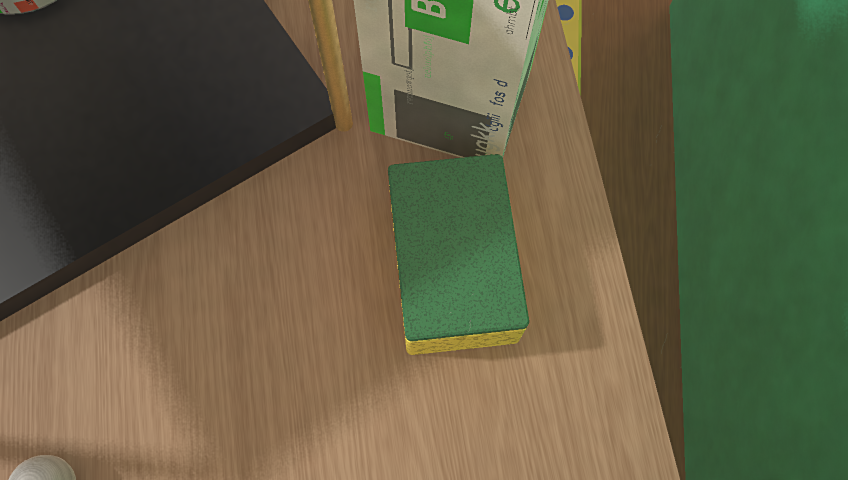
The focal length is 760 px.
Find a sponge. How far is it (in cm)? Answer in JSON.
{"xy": [456, 254], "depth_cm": 35.7}
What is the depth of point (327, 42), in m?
0.341
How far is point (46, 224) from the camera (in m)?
0.384
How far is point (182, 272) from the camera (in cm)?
39.3
